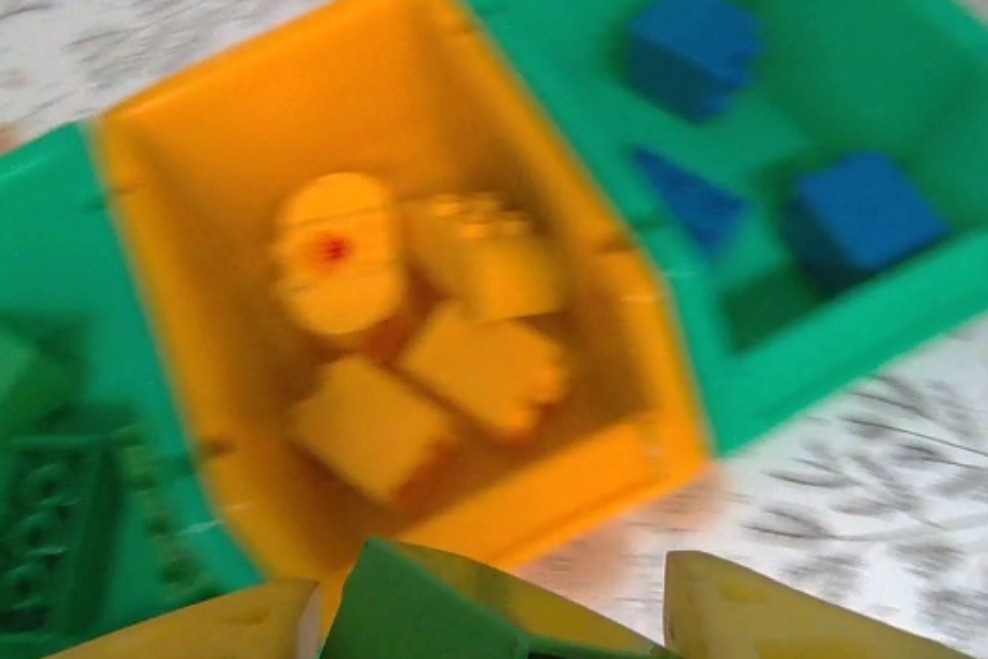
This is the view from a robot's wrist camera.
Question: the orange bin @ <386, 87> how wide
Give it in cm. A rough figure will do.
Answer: 12 cm

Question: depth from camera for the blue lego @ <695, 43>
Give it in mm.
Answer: 266 mm

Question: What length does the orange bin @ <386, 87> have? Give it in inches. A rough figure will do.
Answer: 7 in

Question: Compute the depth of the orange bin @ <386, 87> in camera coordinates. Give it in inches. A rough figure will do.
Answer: 10 in

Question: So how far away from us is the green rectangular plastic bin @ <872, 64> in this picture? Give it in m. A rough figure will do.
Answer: 0.23 m

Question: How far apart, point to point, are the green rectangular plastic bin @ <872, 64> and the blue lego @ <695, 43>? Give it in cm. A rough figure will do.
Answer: 6 cm

